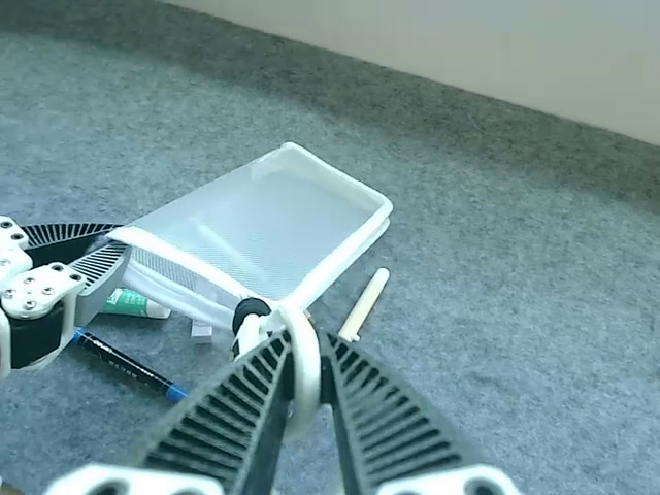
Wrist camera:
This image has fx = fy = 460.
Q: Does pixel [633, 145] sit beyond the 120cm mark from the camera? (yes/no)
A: no
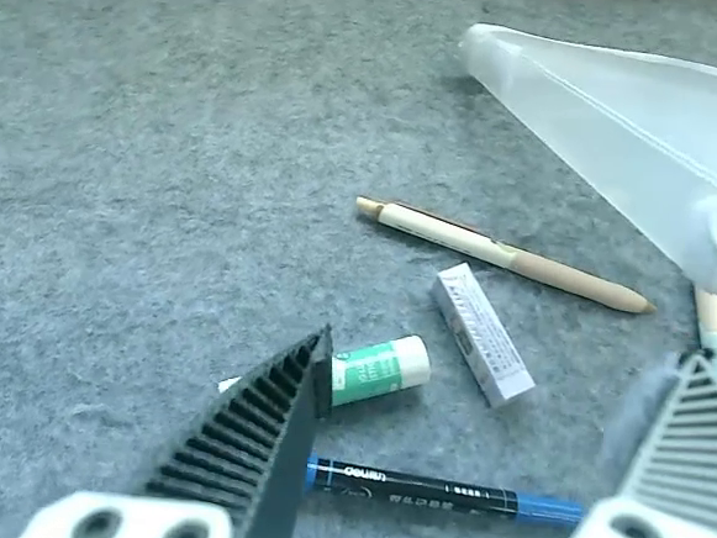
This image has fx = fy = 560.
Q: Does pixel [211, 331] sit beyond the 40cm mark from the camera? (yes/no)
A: no
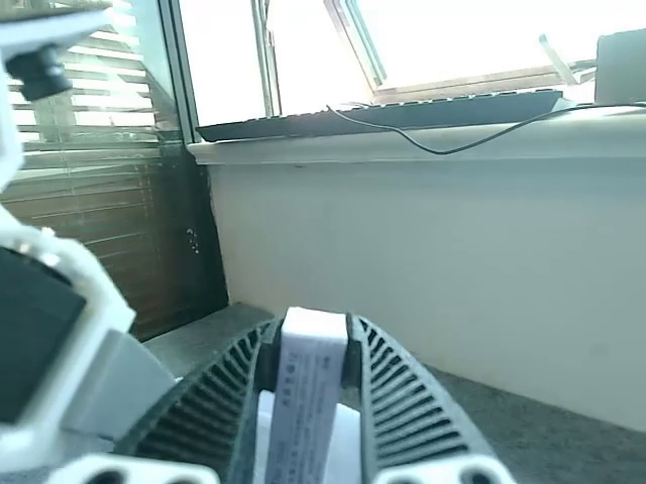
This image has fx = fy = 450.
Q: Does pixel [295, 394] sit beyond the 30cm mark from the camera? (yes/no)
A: no
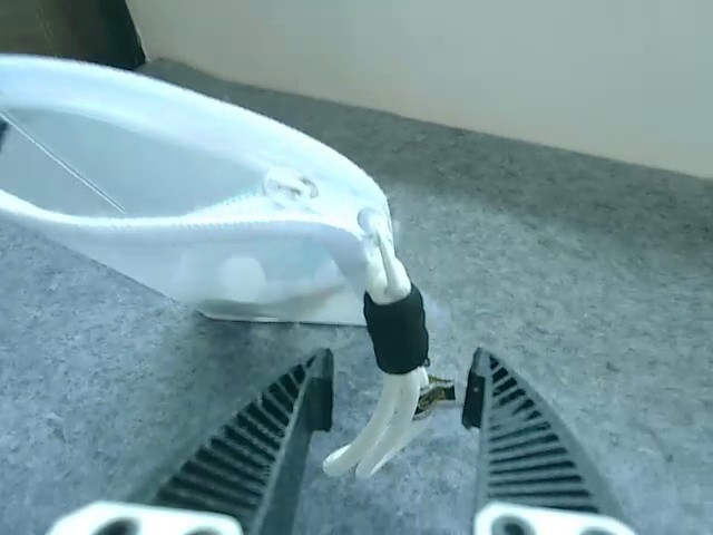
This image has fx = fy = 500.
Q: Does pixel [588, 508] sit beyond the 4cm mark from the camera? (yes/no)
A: yes
